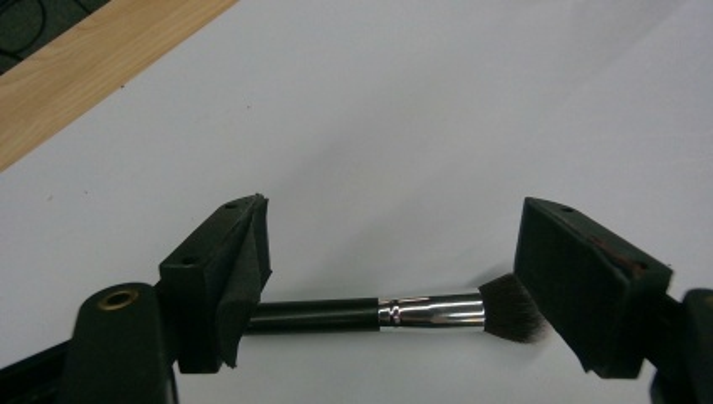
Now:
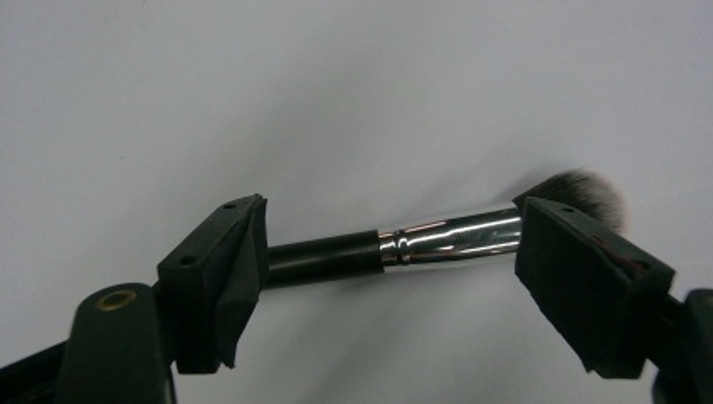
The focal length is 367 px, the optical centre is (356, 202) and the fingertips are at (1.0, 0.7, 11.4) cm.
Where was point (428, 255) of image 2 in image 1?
[413, 321]
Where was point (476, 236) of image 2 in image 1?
[450, 311]
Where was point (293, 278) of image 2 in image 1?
[305, 327]
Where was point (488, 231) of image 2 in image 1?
[458, 308]
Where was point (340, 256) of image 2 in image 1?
[345, 314]
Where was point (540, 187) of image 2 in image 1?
[497, 280]
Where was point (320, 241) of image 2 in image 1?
[330, 301]
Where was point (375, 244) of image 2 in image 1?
[375, 308]
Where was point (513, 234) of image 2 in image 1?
[476, 313]
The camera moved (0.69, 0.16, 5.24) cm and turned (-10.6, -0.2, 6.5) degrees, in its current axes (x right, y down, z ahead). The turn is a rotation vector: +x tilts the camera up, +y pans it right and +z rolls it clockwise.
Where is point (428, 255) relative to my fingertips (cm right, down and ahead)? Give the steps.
Same point in image 1: (413, 321)
Lens distortion: small
Without the rotation = (413, 321) rotated by (10.6, 0.2, -6.5) degrees = (421, 243)
Shift in y = 243 - 255 = -12 px
Pixels from centre = 243 - 202 = 41 px
Depth = (focal length * move down - pixels from centre * move ahead) / shift = (367 * 0.16 - 41 * 5.24) / (-12) = (58.72 - 214.84) / (-12) = -156.12 / (-12) = 13.0 cm
Right of the camera = (x - centre x) * depth / focal length = (428 - 356) * 13.0 / 367 = 2.6 cm
Down from the camera = (y - centre y) * depth / focal length = (255 - 202) * 13.0 / 367 = 1.9 cm
Offset = (right, down, depth) - fingertips = (2.6, 1.9, 13.0) - (1.0, 0.7, 11.4) = (1.6, 1.2, 1.6) cm
If I closed now, would that point be between the fingertips? maybe
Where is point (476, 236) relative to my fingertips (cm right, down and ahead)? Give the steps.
Same point in image 1: (450, 311)
Lens distortion: small
Without the rotation = (450, 311) rotated by (10.6, 0.2, -6.5) degrees = (456, 230)
Shift in x = 456 - 476 = -20 px
Pixels from centre = 456 - 356 = 100 px
Depth = (focal length * move right - pixels from centre * move ahead) / shift = (367 * 0.69 - 100 * 5.24) / (-20) = (253.23 - 524) / (-20) = -270.77 / (-20) = 13.5 cm
Right of the camera = (x - centre x) * depth / focal length = (476 - 356) * 13.5 / 367 = 4.4 cm
Down from the camera = (y - centre y) * depth / focal length = (236 - 202) * 13.5 / 367 = 1.3 cm
Offset = (right, down, depth) - fingertips = (4.4, 1.3, 13.5) - (1.0, 0.7, 11.4) = (3.4, 0.6, 2.1) cm
If I closed now, would that point be between the fingertips? no
